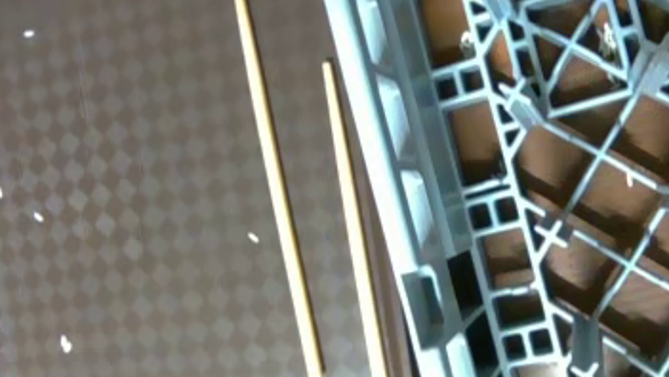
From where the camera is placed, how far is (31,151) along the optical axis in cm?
42.4

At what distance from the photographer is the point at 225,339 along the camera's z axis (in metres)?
0.37

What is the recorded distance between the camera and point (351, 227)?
1.109 feet

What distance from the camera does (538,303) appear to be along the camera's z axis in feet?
0.97

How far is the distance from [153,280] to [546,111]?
0.820 ft

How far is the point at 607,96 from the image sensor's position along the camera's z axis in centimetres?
27.3

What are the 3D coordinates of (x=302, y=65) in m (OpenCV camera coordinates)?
(-0.016, -0.067, 0.349)

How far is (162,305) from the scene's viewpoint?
38.8 centimetres

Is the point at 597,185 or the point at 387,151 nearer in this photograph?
the point at 387,151

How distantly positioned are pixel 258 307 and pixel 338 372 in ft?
0.20

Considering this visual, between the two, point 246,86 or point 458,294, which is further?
point 246,86

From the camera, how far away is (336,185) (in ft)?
1.12

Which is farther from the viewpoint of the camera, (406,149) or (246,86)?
(246,86)

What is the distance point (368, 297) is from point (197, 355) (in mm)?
115

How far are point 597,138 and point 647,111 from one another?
2.7cm

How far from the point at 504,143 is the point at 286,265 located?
0.14m

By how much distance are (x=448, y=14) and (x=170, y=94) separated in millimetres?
170

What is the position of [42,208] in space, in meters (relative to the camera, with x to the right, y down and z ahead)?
(-0.179, 0.013, 0.422)

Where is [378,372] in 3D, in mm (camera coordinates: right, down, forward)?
(24, 100, 333)

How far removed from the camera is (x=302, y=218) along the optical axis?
351mm

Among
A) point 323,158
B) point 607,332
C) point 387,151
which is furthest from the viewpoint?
point 323,158

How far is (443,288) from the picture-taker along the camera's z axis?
251mm

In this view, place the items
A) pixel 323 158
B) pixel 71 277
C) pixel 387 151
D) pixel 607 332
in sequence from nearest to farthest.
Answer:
pixel 387 151 → pixel 607 332 → pixel 323 158 → pixel 71 277
